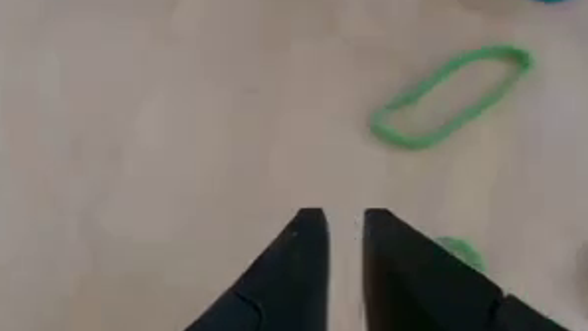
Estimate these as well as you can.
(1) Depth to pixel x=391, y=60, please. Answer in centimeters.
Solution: 26 cm.
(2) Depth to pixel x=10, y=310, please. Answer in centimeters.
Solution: 20 cm.
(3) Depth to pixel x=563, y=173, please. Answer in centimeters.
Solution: 27 cm.
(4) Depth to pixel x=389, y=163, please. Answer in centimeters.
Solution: 25 cm.
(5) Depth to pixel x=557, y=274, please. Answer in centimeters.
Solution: 25 cm.
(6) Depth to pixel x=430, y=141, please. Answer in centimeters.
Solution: 25 cm.
